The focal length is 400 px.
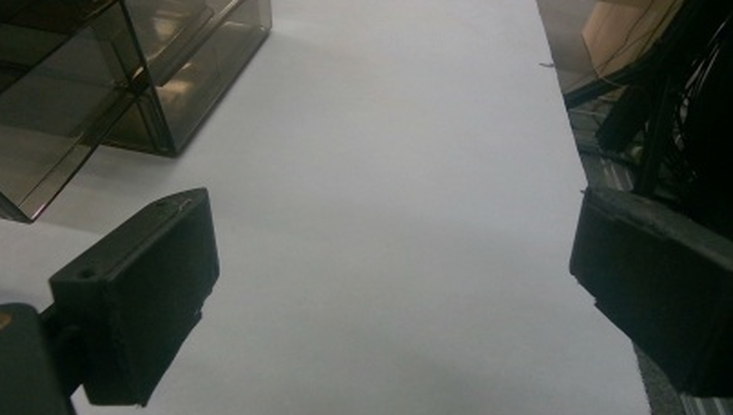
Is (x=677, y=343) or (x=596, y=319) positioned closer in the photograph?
(x=677, y=343)

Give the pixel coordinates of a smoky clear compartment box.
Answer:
(118, 71)

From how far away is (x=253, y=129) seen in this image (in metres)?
0.201

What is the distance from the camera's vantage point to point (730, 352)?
61 millimetres

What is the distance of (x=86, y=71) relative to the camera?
0.432 feet

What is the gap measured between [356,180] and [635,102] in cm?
146.0

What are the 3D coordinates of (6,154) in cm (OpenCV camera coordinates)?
(-10.0, -1.5, 10.9)

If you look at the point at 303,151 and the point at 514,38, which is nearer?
the point at 303,151

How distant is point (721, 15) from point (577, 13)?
1.568m

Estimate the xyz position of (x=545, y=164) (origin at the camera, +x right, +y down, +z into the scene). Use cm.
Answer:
(9.2, -2.3, 20.4)

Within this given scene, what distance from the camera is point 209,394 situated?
0.387ft

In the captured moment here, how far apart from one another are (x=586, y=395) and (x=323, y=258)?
0.101 metres

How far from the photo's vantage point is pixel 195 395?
0.385ft

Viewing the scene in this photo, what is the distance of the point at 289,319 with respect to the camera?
13.6cm

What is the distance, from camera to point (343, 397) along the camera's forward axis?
121mm

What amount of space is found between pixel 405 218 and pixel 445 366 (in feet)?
0.209

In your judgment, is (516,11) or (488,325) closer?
(488,325)

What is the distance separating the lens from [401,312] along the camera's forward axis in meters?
0.141
